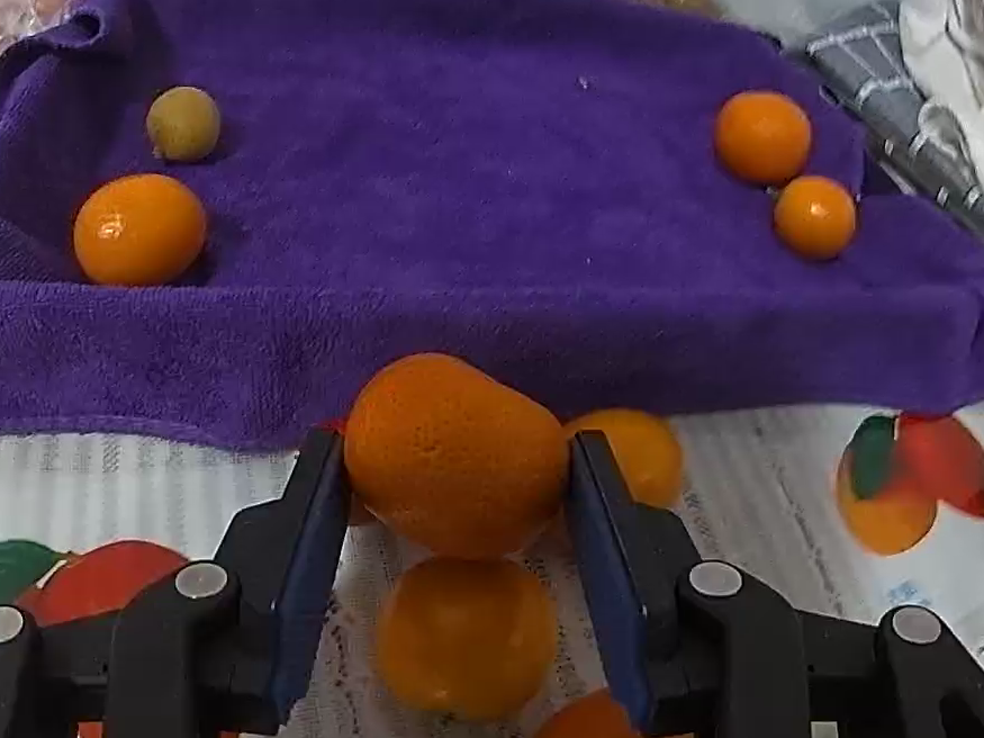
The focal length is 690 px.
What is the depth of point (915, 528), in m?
0.166
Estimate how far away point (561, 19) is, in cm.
31.5
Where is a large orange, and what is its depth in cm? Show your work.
Position in the image: (451, 458)
Opposite edges: (353, 404), (553, 514)
Size in pixels = sqrt((553 - 353)^2 + (514 - 404)^2) = 228 px
Actual size: about 3.6 cm
Distance = focal length * actual size / size in pixels = 690 * 3.6 / 228 = 10.9 cm
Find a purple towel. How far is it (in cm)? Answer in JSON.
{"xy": [476, 169], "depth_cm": 24.4}
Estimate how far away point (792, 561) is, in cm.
15.5
